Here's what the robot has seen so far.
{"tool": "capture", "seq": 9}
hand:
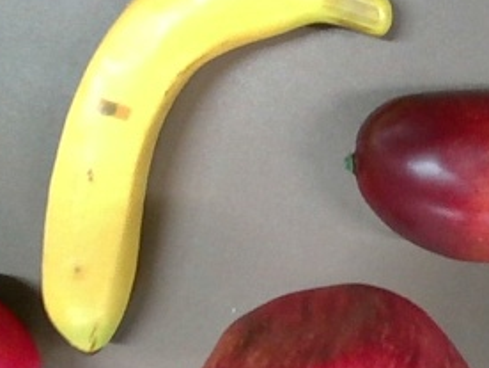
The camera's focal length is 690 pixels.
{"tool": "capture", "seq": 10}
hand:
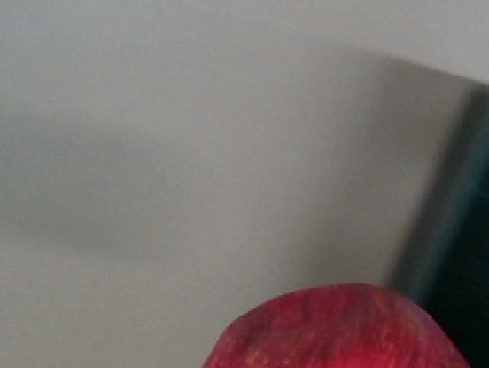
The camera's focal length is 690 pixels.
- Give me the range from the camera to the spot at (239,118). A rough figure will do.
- Approximately 39 cm.
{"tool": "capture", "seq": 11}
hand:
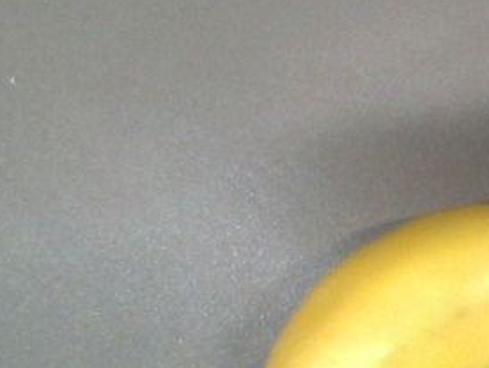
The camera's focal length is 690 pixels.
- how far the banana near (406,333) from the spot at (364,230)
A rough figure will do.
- About 4 cm.
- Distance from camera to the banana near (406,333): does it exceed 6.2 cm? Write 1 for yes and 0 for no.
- 1
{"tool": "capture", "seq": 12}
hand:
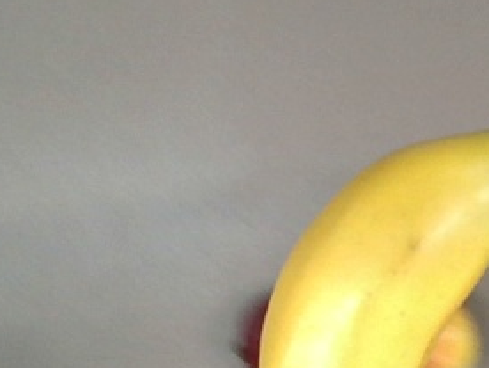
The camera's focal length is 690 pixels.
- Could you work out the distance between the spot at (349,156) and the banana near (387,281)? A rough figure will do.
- Just about 26 cm.
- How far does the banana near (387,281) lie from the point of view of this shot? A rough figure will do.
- 14 cm, roughly.
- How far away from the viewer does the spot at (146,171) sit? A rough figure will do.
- It's 42 cm away.
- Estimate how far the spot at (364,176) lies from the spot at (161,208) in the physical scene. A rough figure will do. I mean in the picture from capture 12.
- Best guess: 27 cm.
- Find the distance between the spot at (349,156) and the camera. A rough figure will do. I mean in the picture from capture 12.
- The spot at (349,156) sits about 39 cm away.
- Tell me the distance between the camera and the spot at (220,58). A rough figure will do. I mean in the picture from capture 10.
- It's roughly 39 cm from the lens.
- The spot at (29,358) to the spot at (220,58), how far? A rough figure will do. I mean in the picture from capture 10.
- About 22 cm.
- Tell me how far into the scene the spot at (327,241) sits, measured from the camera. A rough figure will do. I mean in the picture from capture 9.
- 30 cm from the camera.
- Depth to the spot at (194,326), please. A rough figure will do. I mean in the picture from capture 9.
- Approximately 32 cm.
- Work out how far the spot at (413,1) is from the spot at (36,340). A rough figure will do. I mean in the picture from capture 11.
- They're about 13 cm apart.
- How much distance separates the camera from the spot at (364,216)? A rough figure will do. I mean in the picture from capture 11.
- About 17 cm from the camera.
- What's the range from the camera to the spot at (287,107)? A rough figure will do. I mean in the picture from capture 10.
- Roughly 39 cm.
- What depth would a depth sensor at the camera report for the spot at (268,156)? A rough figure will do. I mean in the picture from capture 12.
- The depth is 40 cm.
